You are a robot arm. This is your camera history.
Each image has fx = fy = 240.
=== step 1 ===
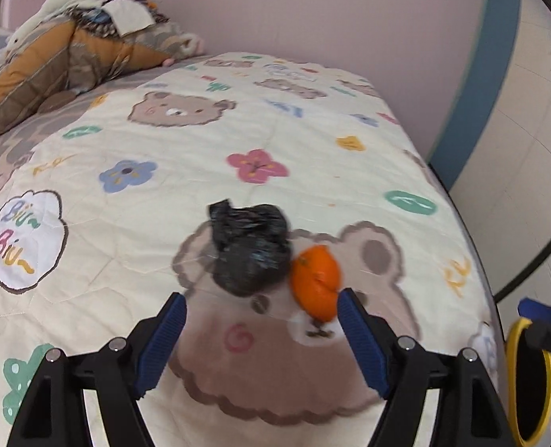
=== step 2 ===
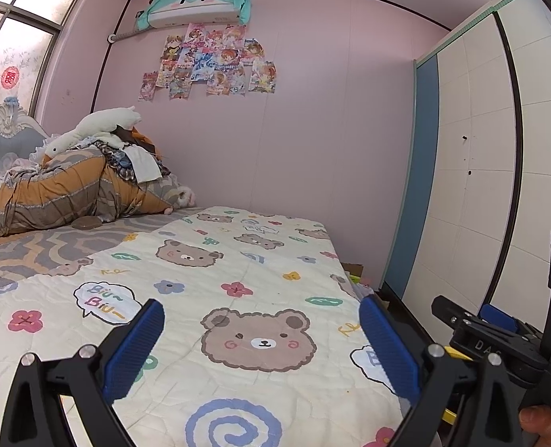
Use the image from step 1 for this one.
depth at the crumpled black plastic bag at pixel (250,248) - 16.4 centimeters
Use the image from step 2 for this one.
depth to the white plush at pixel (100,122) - 118.1 centimeters
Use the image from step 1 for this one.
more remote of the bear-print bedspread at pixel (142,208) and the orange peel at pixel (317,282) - The bear-print bedspread
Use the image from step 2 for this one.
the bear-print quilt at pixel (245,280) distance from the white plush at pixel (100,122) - 141.6 centimeters
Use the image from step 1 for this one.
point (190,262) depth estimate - 20.5 centimeters
